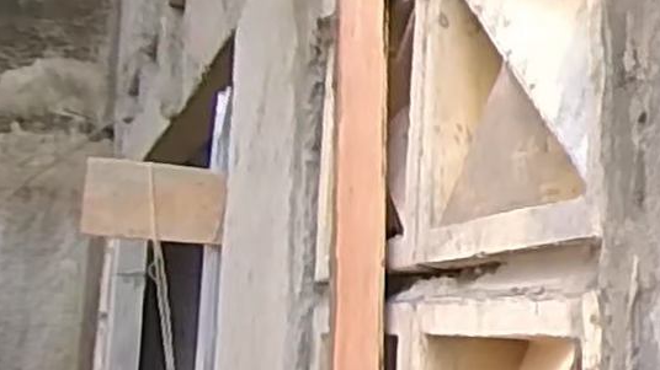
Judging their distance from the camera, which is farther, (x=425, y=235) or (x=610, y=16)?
(x=425, y=235)

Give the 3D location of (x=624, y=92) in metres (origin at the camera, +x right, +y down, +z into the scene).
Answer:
(0.114, -0.036, 0.338)

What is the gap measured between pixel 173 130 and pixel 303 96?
979 mm

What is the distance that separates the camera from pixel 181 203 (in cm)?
102.4

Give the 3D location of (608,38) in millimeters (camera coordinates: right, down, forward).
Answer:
(112, -59, 353)

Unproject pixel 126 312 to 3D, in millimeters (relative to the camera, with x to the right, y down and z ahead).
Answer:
(-528, 336, 2418)

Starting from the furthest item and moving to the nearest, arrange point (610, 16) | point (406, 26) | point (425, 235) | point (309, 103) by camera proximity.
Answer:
point (309, 103) > point (406, 26) > point (425, 235) > point (610, 16)

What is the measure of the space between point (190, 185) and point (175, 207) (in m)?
0.030

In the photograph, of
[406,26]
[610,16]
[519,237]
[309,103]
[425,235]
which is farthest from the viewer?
[309,103]

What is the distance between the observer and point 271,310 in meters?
0.805

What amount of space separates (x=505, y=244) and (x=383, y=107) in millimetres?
181

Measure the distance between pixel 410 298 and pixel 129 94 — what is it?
2.159 m

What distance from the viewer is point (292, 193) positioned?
30.69 inches

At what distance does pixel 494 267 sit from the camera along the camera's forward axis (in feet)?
1.529

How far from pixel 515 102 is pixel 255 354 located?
47.2 cm

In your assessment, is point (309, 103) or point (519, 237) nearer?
point (519, 237)

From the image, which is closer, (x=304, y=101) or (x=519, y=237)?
(x=519, y=237)

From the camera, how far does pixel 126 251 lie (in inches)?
96.54

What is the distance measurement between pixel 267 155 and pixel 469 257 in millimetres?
418

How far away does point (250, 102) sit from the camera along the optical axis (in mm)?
946

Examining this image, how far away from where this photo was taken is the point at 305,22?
78.3cm

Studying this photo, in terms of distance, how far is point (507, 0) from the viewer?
0.488 meters

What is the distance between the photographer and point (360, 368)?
23.01 inches
